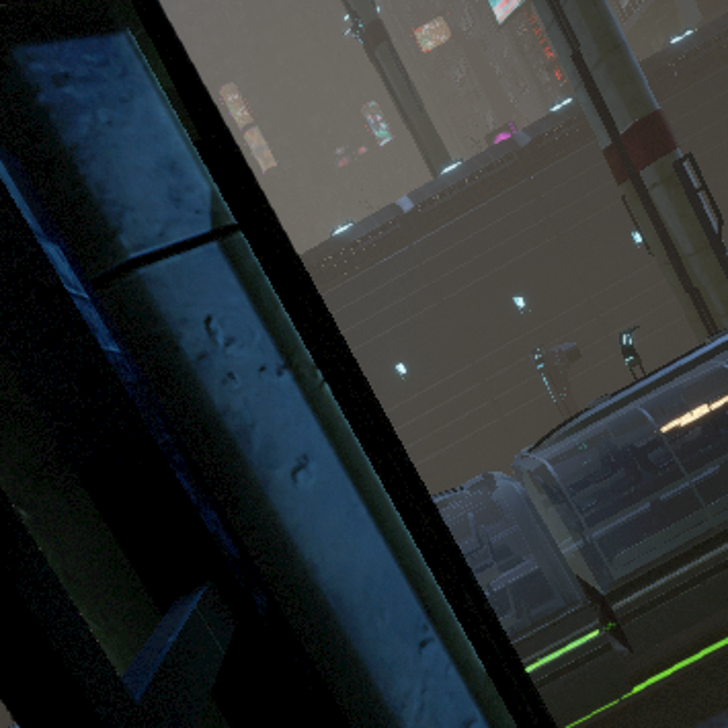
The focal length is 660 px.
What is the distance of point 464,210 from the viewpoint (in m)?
31.7

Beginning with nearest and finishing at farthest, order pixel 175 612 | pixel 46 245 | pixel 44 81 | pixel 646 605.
pixel 175 612 < pixel 46 245 < pixel 44 81 < pixel 646 605

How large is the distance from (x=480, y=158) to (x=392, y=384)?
36.0ft

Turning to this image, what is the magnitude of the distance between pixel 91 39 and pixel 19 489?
3.14 ft

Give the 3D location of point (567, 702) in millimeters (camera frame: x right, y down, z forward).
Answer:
(4065, 6806, 12438)

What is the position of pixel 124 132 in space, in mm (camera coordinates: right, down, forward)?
(-493, -461, 1408)

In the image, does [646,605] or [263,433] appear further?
[646,605]

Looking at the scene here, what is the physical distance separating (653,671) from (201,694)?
15.9m

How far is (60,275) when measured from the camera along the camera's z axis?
112 cm

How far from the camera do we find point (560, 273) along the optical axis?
102ft

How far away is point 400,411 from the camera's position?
3012 centimetres

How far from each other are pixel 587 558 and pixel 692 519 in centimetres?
294

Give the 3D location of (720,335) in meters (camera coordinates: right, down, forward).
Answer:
(7.39, -0.48, 14.08)

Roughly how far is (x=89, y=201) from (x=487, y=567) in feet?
41.8

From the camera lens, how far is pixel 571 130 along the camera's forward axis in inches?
1252

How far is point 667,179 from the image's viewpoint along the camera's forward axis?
58.1ft

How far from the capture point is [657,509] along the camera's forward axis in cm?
1440

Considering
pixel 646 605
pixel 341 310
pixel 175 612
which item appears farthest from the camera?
pixel 341 310

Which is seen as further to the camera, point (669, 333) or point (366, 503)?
point (669, 333)

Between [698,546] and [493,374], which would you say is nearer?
[698,546]

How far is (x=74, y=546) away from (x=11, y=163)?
768mm

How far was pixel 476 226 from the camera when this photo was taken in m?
30.7

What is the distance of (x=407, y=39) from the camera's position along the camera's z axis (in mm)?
80390
